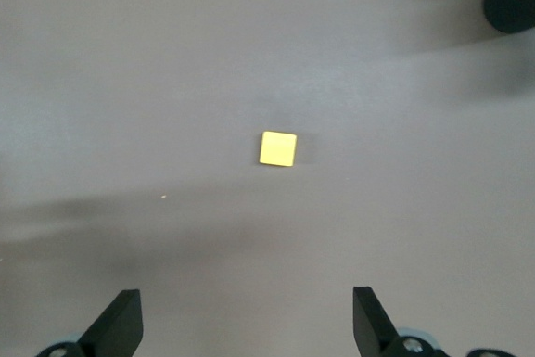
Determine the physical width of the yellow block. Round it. ~2 in
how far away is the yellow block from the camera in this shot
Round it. ~22 in
